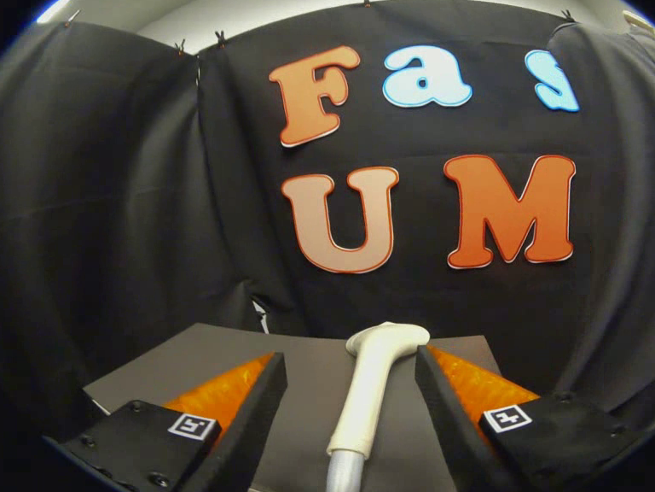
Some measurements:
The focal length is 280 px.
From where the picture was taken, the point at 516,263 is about 0.600 m away.
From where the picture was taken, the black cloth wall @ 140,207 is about 0.634 m away.
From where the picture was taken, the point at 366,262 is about 0.783 m away.
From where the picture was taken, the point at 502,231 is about 0.597 m away.
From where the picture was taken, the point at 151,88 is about 0.579 m away.
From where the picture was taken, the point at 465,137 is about 0.593 m away.
